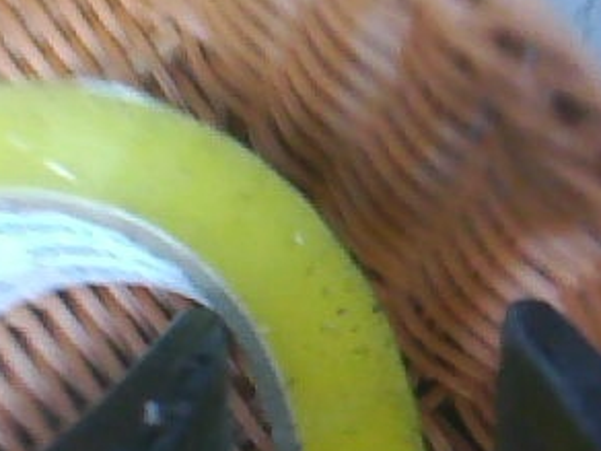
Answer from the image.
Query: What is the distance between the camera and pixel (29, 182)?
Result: 13.5 cm
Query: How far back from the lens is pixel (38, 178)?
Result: 13.5 cm
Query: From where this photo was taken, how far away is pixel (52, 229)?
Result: 14.5 cm
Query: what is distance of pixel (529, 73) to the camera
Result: 13.0 cm
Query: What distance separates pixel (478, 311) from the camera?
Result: 15.9 cm
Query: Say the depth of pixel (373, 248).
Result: 17.3 cm
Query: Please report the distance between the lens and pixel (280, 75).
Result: 17.2 cm
